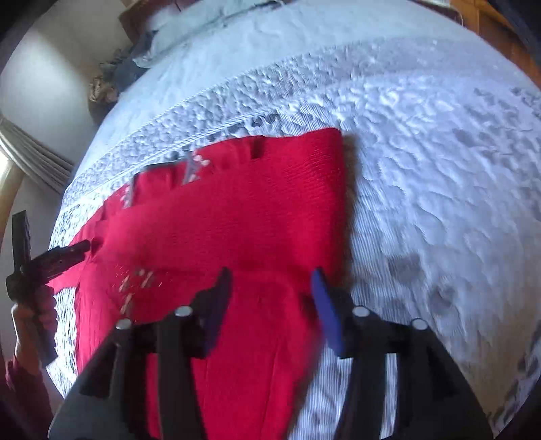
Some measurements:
Q1. Tell me the distance from the viewpoint to the surface at x=429, y=273. I need it in cm.
A1. Approximately 10.7 centimetres

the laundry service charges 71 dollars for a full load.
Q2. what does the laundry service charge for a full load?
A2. it charges 71 dollars.

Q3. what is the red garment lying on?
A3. it's lying on a quilted bedspread.

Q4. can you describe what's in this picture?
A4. a red piece of clothing is spread out on a pale quilted bed, with dark gripper fingers in front and another gripper at the left edge.

Q5. Are the camera and the point @ x=243, y=216 more than 9.7 centimetres apart?
A5. Yep

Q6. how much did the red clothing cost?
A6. can't tell from the photo

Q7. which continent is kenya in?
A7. kenya is in africa.

